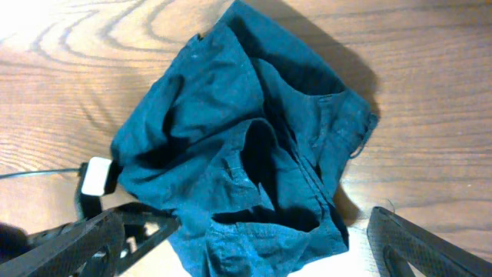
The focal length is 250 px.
How far into the scene is the navy cloth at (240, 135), counting from the camera? A rough figure will do. Say it as you would aloud. Twenty-four centimetres.
